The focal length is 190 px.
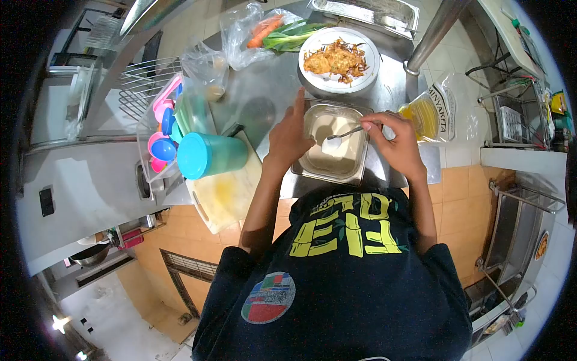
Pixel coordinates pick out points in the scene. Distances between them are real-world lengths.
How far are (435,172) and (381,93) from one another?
264 millimetres

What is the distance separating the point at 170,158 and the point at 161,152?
0.051 m

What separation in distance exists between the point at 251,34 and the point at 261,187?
0.497m

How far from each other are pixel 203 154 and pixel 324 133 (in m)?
0.297

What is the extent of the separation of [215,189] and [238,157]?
0.178m

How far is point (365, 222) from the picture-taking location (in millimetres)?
277

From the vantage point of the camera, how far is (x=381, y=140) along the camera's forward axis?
0.293m

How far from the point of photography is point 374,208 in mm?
315

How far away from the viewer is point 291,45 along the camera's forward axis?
0.449m

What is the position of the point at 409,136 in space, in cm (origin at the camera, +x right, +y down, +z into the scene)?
(18.4, -7.7, 25.9)

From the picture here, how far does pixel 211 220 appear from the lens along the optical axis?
62.3 cm

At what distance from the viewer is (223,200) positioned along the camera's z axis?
0.590 m

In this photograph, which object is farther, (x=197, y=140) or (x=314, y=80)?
(x=314, y=80)

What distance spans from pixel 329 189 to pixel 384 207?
0.676ft

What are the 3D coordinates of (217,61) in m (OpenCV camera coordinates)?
(-0.235, -0.353, 0.415)

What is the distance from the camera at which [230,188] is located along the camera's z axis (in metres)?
0.574

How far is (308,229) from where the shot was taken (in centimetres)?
30.5

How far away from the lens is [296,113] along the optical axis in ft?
1.204

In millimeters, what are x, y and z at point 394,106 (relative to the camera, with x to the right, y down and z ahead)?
(259, -206, 418)
